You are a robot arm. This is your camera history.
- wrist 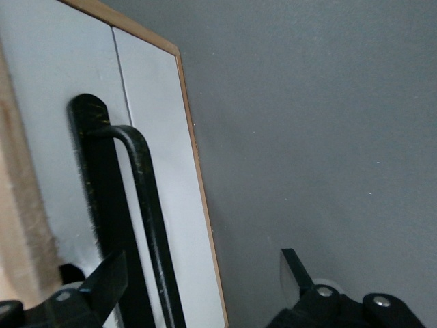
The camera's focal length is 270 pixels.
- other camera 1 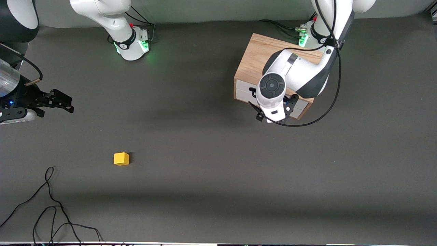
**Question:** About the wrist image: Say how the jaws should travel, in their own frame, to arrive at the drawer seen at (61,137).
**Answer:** Move 7.3 centimetres left, 8.0 centimetres up and 1.9 centimetres back.

